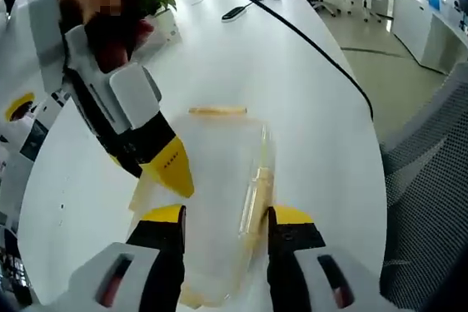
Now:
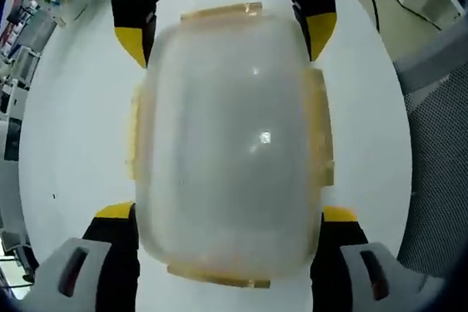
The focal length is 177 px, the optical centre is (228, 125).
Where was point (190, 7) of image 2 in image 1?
[209, 89]
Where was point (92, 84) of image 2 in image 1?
hidden
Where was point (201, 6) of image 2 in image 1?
[217, 90]
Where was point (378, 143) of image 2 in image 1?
[346, 223]
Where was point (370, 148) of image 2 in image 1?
[336, 227]
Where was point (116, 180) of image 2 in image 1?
[123, 214]
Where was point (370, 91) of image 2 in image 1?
[347, 177]
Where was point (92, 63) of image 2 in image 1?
hidden
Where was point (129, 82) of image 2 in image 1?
hidden
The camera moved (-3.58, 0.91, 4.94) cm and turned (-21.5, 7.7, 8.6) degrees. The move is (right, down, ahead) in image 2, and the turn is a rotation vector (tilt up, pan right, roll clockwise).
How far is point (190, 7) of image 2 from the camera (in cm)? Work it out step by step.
Match in image 1: (209, 89)
Lens distortion: too large to triangulate
Depth by eye ~ 21.6 cm
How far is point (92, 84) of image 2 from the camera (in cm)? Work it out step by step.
Match in image 1: hidden, so can't triangulate
Depth by eye ~ 23.0 cm
